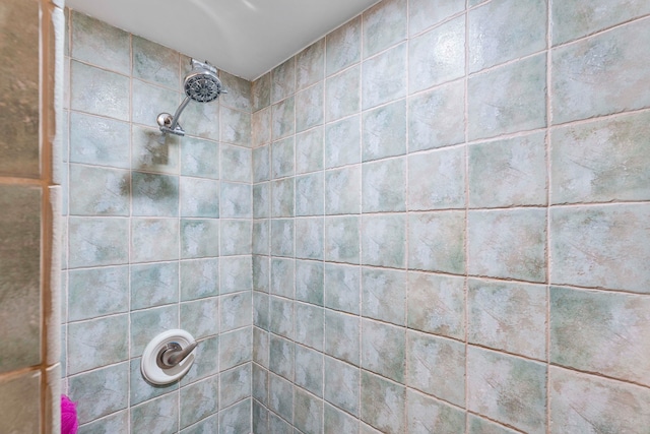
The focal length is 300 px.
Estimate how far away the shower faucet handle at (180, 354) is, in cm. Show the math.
Edges: (161, 368), (196, 340)
True size ≈ 17.0 cm
Size in the image = sqrt((196 - 161)^2 + (368 - 340)^2) = 45 px
Depth = focal length * true size / size in the image = 300 * 17.0 / 45 = 113.3 cm
